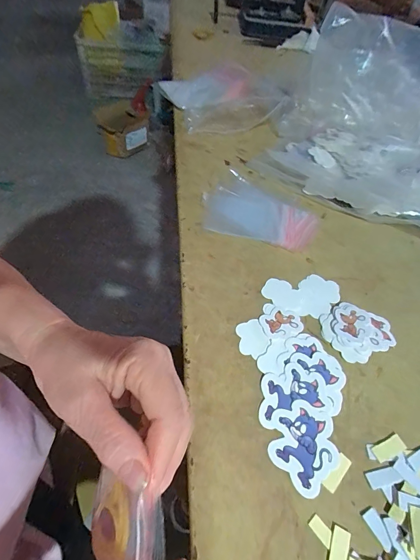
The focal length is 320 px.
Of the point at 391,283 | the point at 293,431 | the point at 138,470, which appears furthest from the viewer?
the point at 391,283

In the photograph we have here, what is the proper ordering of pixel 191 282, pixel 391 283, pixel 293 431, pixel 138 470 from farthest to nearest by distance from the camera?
pixel 391 283 → pixel 191 282 → pixel 293 431 → pixel 138 470

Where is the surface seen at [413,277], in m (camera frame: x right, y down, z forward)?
(0.240, -0.003, 0.382)

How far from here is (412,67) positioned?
1.735 feet

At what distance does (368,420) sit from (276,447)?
8.2cm

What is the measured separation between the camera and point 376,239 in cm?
41.3

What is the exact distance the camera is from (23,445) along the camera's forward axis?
0.883 feet

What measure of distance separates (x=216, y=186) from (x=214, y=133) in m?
0.155

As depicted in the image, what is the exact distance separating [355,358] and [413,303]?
117 mm

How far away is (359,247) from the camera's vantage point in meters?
0.401

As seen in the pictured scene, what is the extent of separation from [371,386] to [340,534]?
11.7cm

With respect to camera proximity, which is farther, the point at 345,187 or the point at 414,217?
the point at 345,187

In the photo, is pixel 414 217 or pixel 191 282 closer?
pixel 191 282

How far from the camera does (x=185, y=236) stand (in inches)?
15.05

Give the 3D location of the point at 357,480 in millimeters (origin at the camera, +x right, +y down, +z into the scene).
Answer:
(109, 148, 239)

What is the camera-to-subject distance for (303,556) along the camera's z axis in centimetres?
21.0

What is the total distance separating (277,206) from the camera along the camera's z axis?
41.5cm

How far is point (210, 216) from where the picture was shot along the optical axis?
40.6 centimetres

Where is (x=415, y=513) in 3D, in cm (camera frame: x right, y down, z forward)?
(14.1, 16.0, 22.3)

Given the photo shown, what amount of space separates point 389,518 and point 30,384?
0.320 m

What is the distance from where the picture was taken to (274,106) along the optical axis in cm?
56.8

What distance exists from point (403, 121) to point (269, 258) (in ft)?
1.247

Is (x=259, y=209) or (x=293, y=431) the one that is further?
(x=259, y=209)
